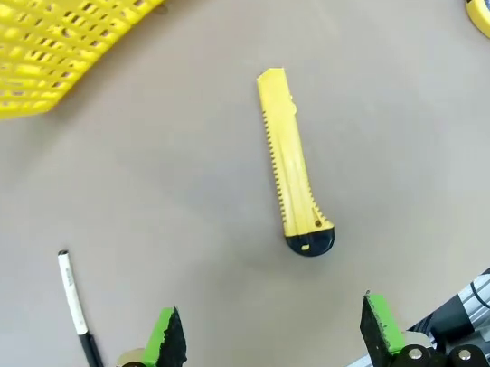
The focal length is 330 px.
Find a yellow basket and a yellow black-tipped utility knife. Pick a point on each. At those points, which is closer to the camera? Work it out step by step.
Yellow basket: pixel (44, 51), depth ≈ 16.9 cm
Yellow black-tipped utility knife: pixel (291, 163), depth ≈ 23.5 cm
Comparison: 16.9 < 23.5
Closer: yellow basket
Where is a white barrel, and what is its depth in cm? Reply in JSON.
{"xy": [78, 305], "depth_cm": 28.5}
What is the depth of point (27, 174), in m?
0.272
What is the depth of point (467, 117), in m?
0.226
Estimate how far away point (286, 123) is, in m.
0.234
